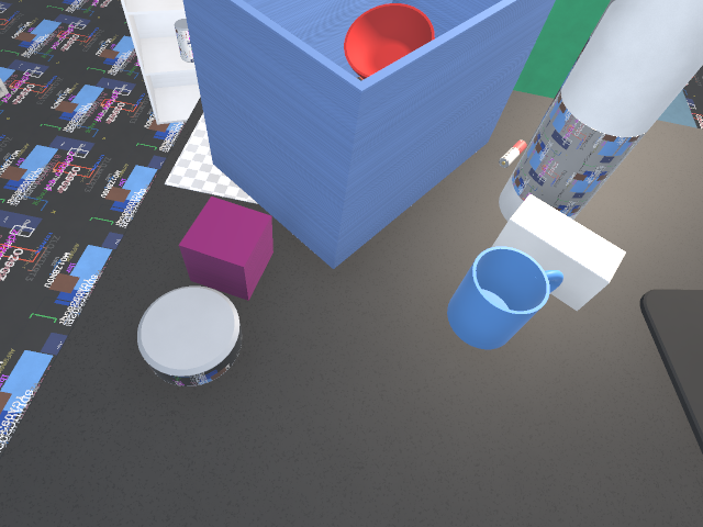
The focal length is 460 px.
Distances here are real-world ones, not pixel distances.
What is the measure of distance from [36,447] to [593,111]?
0.542 m

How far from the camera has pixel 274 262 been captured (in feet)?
1.582

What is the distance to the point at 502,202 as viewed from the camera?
556mm

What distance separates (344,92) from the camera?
12.41 inches

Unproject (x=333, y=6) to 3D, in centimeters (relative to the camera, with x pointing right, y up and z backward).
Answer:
(-2.0, 28.8, -51.6)

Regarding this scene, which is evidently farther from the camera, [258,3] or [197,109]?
[197,109]

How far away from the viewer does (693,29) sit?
0.341 m

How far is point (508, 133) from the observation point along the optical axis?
2.107ft

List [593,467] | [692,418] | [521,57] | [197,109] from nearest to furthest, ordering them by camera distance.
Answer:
[593,467], [692,418], [521,57], [197,109]

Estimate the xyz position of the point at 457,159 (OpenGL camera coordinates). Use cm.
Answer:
(13.1, 12.8, -57.0)

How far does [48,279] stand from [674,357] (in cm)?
147.7

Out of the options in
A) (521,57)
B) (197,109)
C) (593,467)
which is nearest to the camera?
(593,467)

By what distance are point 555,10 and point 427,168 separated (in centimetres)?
66.6

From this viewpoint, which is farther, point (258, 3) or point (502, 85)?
point (502, 85)

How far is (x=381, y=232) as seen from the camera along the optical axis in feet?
1.710

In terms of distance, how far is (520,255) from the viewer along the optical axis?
430 millimetres

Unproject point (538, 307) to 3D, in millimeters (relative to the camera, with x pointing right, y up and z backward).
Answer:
(161, -38, -398)

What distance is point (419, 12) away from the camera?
504 millimetres

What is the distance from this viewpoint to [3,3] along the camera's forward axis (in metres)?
2.004

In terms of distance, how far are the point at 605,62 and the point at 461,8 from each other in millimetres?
216

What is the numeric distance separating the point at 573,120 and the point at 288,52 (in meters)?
0.268

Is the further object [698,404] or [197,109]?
[197,109]

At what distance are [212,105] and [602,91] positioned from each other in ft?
1.178
